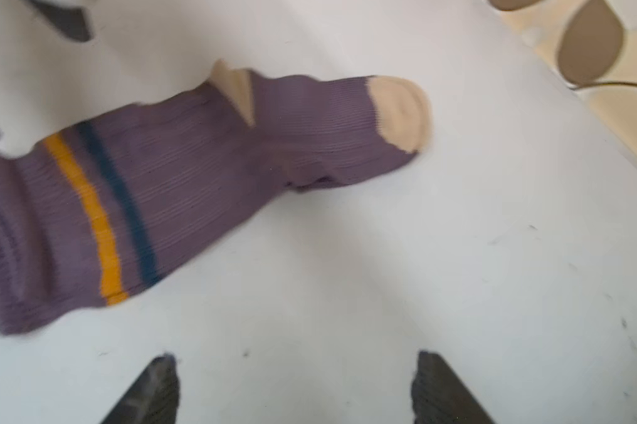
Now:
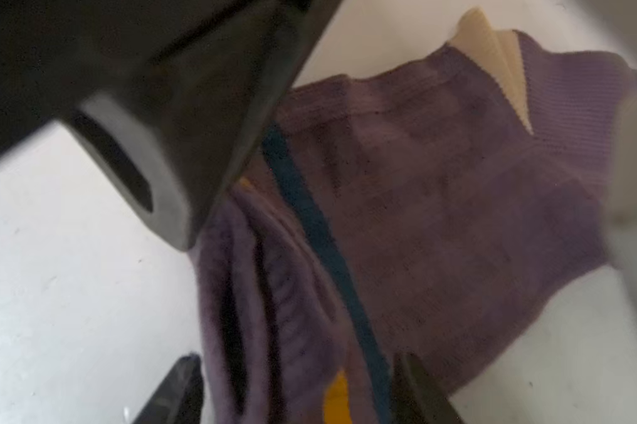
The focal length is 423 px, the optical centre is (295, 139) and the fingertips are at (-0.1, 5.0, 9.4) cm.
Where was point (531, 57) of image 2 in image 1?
[256, 83]
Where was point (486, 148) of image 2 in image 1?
[224, 138]
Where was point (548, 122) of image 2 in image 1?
[265, 119]
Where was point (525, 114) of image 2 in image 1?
[250, 116]
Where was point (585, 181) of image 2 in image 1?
[281, 150]
